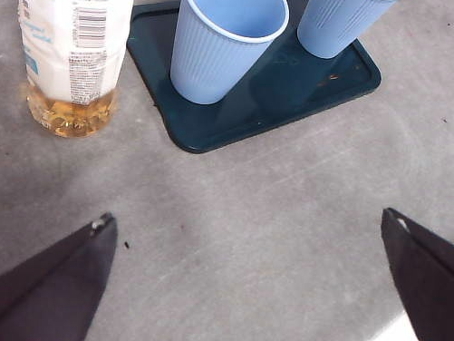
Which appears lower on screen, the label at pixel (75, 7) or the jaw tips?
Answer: The jaw tips.
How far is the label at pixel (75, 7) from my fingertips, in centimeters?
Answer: 15.2
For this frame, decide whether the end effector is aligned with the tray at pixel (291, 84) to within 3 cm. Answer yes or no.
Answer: No.
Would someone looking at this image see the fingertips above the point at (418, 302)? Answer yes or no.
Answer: Yes.
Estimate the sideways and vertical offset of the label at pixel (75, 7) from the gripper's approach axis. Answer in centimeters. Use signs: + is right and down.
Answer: (-8.9, -5.3)
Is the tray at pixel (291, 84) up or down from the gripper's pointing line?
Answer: down
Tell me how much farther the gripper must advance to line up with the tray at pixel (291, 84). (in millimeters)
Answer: 312
